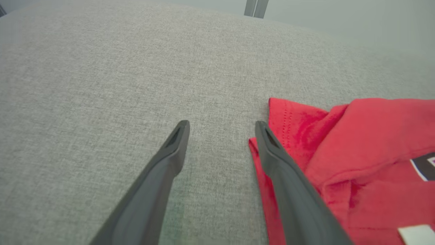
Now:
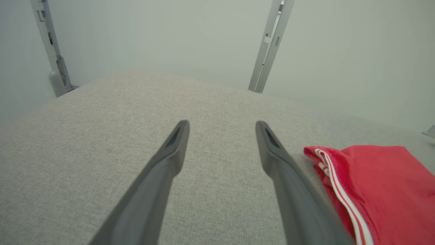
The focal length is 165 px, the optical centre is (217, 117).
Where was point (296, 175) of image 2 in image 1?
on the gripper
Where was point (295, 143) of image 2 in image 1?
[315, 92]
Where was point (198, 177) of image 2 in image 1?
[124, 180]
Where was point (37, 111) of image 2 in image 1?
out of view
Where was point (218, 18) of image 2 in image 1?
out of view
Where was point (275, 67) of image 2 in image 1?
out of view
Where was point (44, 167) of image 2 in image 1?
out of view
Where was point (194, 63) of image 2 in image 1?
out of view
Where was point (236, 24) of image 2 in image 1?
out of view
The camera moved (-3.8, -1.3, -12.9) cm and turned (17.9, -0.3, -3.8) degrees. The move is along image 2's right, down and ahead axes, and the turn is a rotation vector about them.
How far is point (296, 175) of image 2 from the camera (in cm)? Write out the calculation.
Match in image 1: it moves with the camera, so can't triangulate
Depth: about 6.8 cm
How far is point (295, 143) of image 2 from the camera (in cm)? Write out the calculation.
Match in image 1: (315, 92)
Lens distortion: small
Corrected for the turn = (315, 92) rotated by (-17.9, 0.3, 3.8) degrees = (317, 151)
Parallax in x = 317 - 295 = 22 px
Pixels from centre = 317 - 217 = 100 px
Depth = (focal length * move right - pixels from centre * move ahead) / parallax = (165 * (-3.8) - 100 * (-12.9)) / 22 = (-627 - (-1290)) / 22 = 663 / 22 = 30.1 cm
